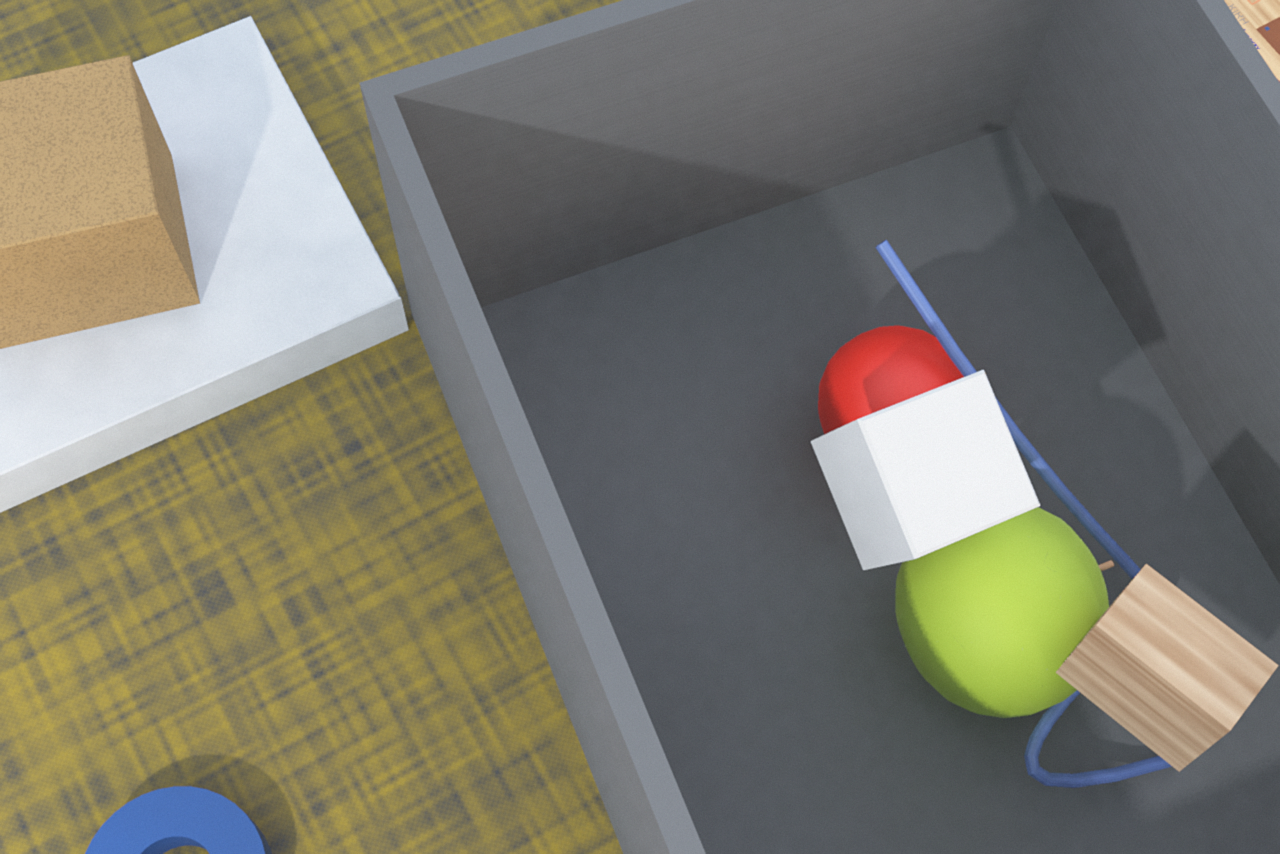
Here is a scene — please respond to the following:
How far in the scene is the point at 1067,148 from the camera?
728 millimetres

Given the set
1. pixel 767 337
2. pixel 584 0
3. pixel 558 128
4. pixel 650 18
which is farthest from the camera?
pixel 584 0

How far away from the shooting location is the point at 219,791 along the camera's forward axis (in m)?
0.643

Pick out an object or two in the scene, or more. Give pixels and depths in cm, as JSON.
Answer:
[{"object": "block", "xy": [1167, 669], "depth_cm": 54.5}]

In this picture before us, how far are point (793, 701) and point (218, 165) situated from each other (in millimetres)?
338

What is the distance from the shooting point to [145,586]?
2.220ft

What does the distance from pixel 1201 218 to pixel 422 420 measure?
0.327 m

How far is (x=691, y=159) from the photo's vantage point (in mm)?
688

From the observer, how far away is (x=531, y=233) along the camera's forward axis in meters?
0.690

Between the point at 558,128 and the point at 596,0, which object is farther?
the point at 596,0

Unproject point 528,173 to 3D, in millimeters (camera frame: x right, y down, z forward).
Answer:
(-44, -99, 650)

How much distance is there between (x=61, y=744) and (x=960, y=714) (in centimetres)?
35.4

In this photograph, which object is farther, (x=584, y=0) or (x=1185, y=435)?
(x=584, y=0)

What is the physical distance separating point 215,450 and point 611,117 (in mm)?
222

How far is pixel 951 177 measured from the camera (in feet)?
2.497

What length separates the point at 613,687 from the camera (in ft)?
1.604

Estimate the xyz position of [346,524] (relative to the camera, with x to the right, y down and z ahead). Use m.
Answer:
(-0.122, 0.041, 0.689)

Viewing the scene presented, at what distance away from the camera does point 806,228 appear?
74.9 centimetres
